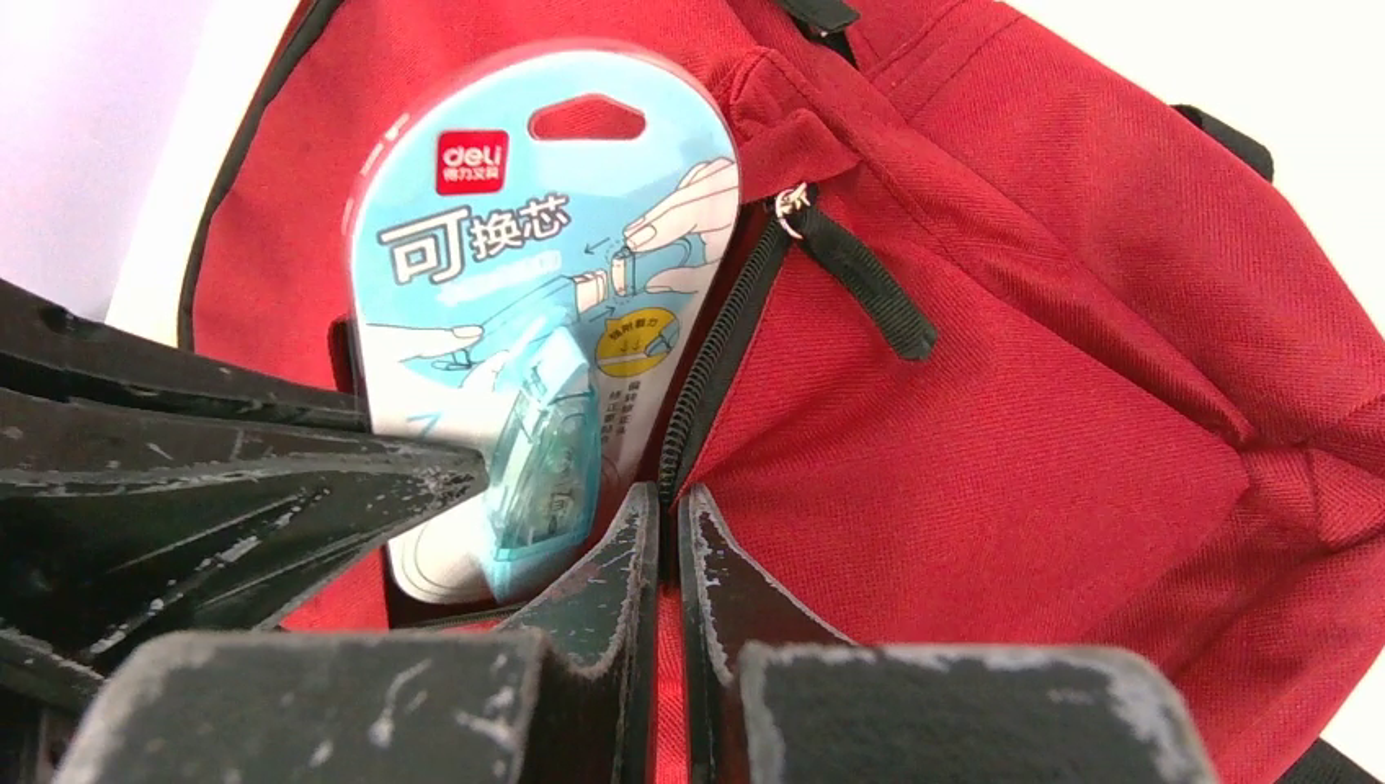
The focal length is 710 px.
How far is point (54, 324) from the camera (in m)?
0.12
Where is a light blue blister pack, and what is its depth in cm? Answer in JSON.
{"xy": [541, 213], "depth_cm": 13.0}
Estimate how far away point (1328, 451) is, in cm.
18.2
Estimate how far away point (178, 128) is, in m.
0.45
